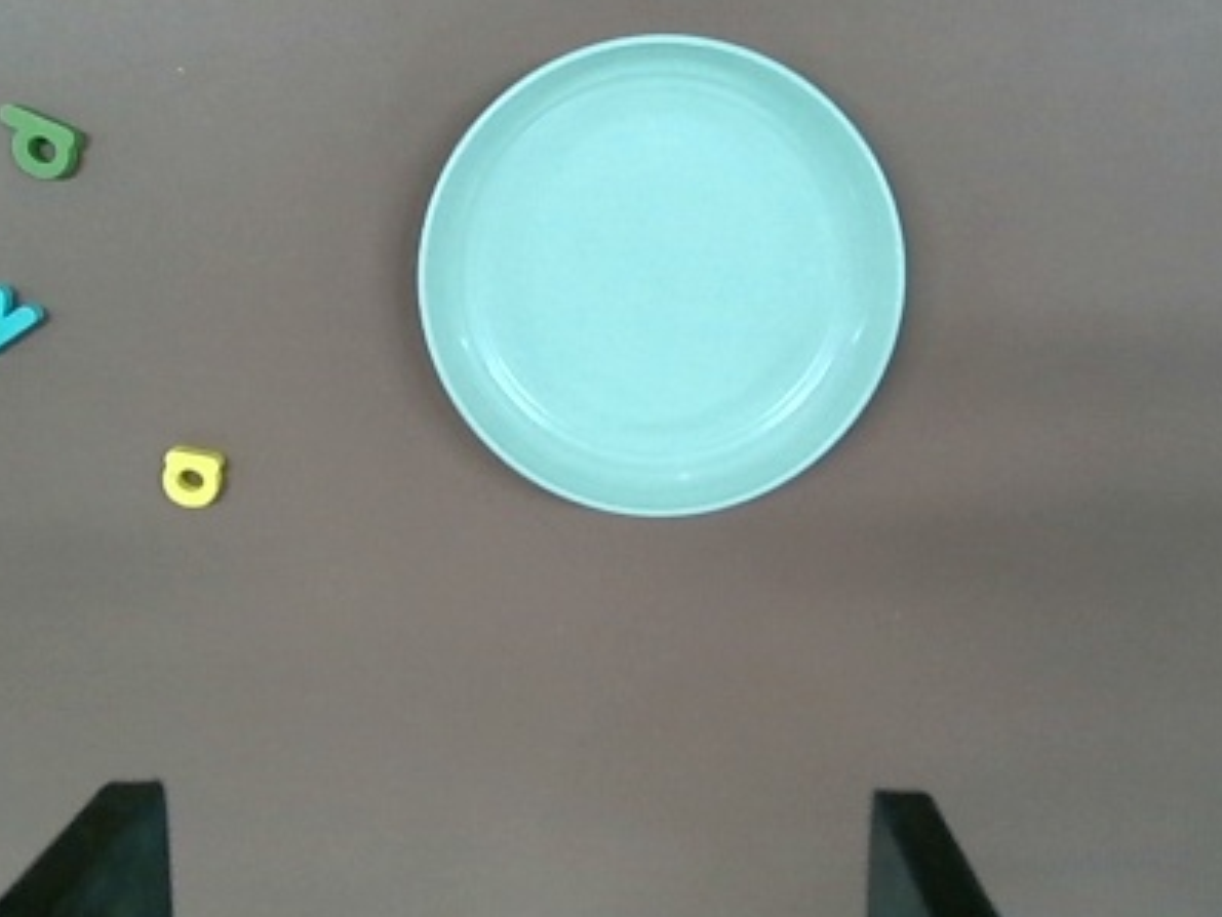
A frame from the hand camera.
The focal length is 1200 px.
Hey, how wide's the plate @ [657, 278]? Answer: Roughly 0.197 meters.
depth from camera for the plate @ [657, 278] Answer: Roughly 0.507 meters.
